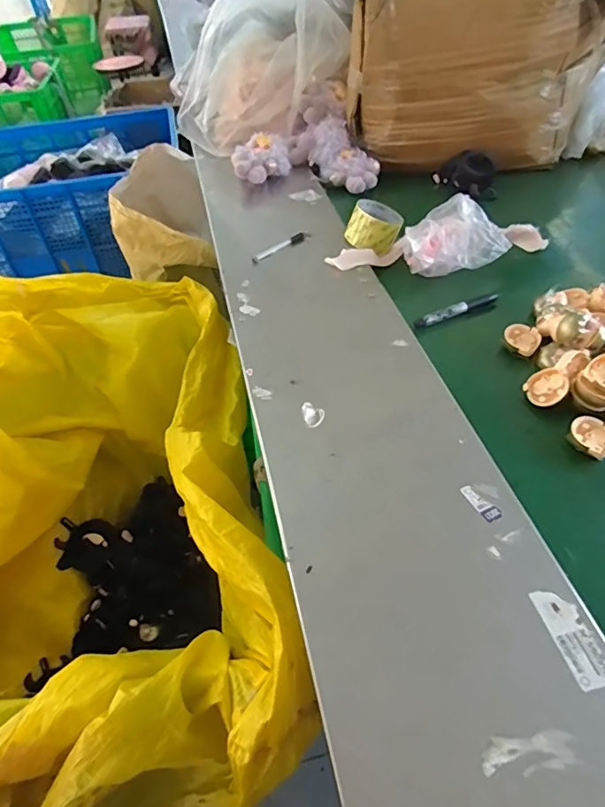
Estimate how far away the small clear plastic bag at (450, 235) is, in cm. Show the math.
Edge pixels: (410, 272), (491, 221)
True size across the line of sight: about 15.7 cm
Size in pixels = sqrt((491 - 410)^2 + (272 - 221)^2) = 96 px
Focal length: about 490 px
Distance = focal length * true size / size in pixels = 490 * 15.7 / 96 = 80.1 cm
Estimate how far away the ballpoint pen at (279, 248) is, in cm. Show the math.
Edge pixels: (251, 260), (307, 234)
True size across the line of sight: about 10.8 cm
Size in pixels = sqrt((307 - 251)^2 + (260 - 234)^2) = 62 px
Distance = focal length * true size / size in pixels = 490 * 10.8 / 62 = 85.4 cm
